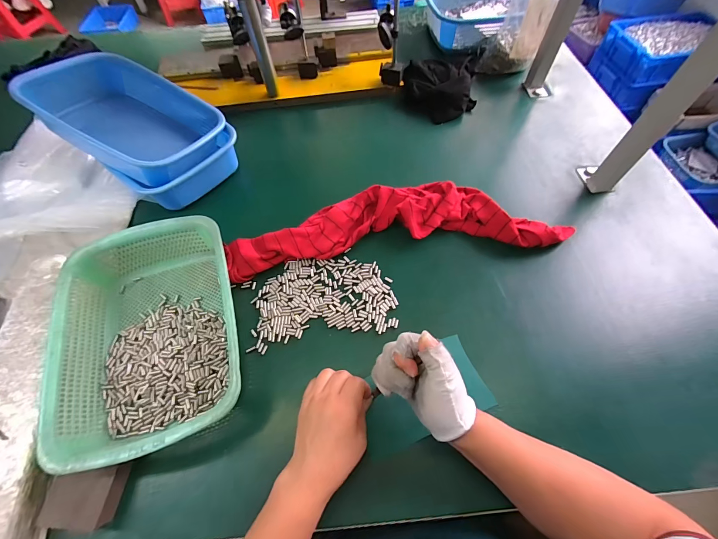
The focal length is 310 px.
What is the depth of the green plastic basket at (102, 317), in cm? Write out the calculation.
Endpoints: (136, 225), (134, 458)
Real size ~ 31.4 cm
Apparent size = sqrt((136 - 134)**2 + (458 - 225)**2) = 233 px
Depth = focal length * real size / apparent size = 310 * 31.4 / 233 = 41.8 cm
